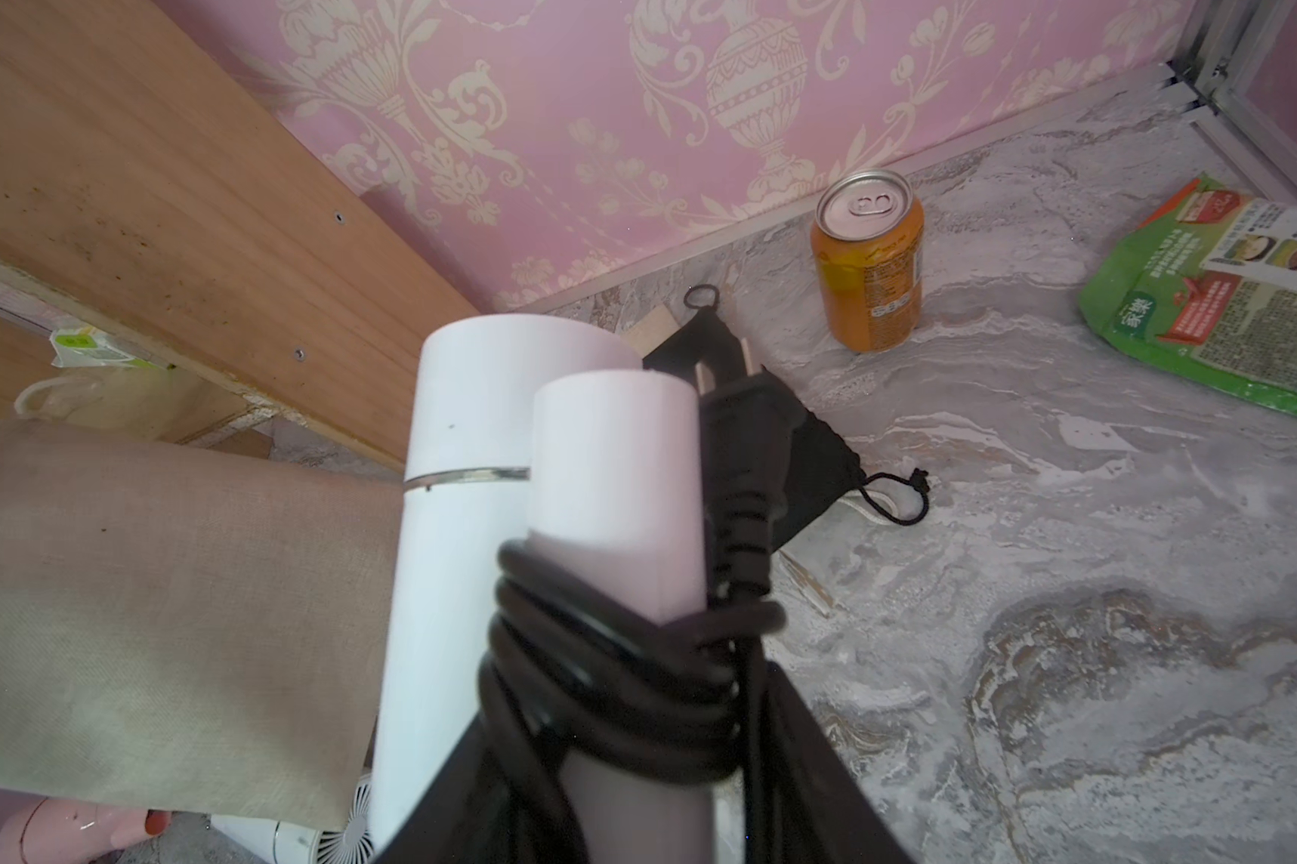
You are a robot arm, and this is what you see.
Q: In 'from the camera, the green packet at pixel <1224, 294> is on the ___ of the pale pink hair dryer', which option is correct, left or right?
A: Right.
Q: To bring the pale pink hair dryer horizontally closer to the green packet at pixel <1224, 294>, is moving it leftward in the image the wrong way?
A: Yes.
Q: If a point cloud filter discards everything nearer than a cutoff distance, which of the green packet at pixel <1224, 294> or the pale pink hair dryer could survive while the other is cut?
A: The pale pink hair dryer.
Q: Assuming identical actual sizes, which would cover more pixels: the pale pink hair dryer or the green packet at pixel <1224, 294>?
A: The green packet.
